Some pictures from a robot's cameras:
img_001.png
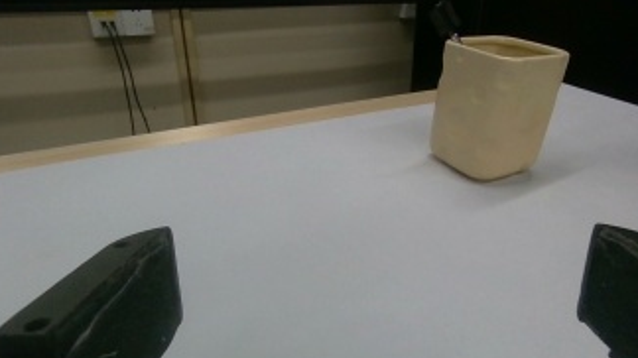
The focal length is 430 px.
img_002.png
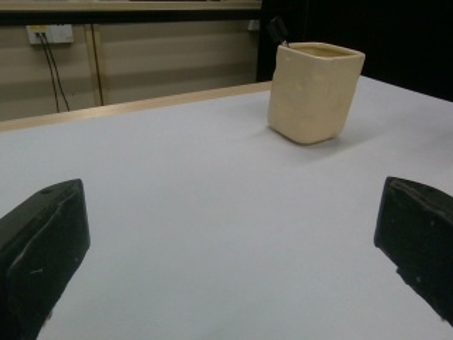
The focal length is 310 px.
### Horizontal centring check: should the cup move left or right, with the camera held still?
left

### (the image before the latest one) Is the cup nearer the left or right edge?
right

